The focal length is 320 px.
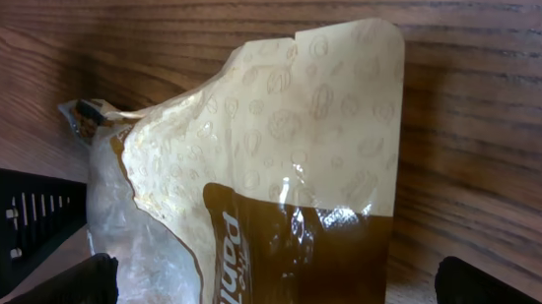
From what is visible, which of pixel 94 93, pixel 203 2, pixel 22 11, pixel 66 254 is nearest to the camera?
pixel 203 2

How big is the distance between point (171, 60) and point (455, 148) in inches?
5.84

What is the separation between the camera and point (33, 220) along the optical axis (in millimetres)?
176

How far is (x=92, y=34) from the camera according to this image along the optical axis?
21.1 centimetres

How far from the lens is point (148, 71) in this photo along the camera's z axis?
192 millimetres

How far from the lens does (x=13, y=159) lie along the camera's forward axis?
29.9 cm

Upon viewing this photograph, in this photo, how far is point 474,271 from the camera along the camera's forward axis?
0.078 m

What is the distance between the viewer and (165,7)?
17.6 centimetres

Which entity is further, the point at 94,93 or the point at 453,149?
the point at 94,93

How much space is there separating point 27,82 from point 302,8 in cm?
24.2

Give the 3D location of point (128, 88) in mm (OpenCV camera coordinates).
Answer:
(-89, -40, 203)

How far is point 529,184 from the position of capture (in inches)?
4.21

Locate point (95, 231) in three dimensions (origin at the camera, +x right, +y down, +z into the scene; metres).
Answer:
(-0.099, 0.045, 0.183)

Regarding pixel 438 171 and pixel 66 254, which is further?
pixel 66 254

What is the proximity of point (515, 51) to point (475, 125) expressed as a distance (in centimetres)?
2.7

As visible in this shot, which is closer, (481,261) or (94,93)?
(481,261)

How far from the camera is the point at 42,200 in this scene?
18.1 centimetres

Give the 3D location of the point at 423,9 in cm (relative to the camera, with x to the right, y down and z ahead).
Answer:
(5.6, -5.2, 11.5)

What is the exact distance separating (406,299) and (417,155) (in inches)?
2.54

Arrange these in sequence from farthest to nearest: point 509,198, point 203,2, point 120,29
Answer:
1. point 120,29
2. point 203,2
3. point 509,198

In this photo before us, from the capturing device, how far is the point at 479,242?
0.387 feet

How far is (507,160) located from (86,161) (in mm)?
257

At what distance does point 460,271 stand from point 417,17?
0.089m
